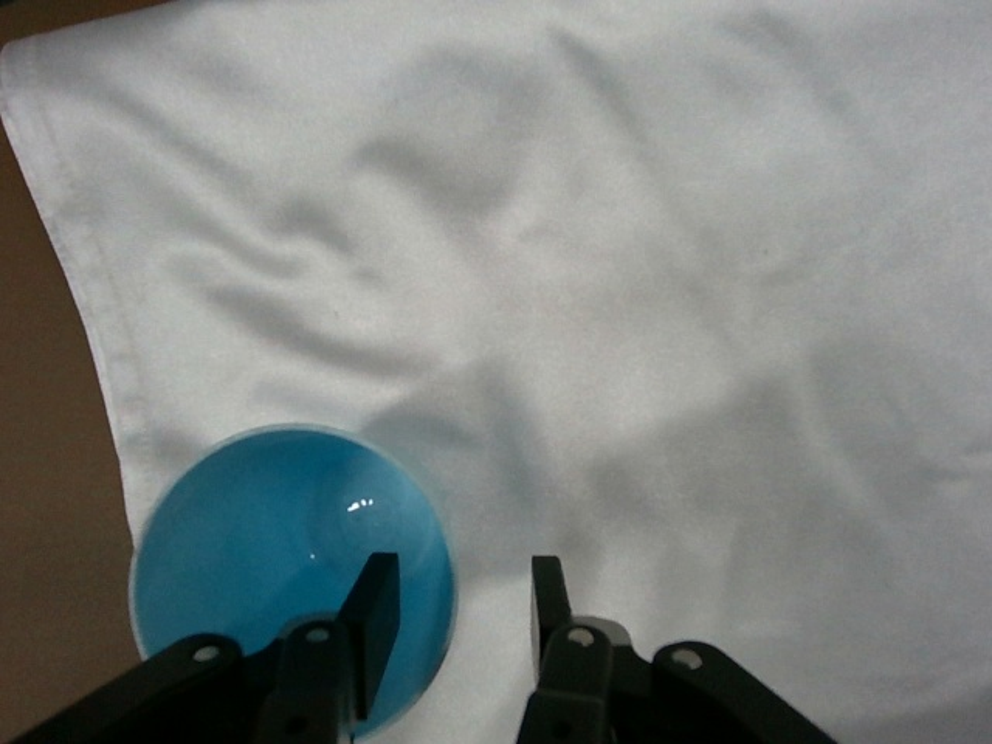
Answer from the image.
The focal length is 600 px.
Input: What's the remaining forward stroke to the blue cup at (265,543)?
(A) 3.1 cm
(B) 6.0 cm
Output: A
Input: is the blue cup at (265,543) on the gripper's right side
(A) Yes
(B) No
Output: B
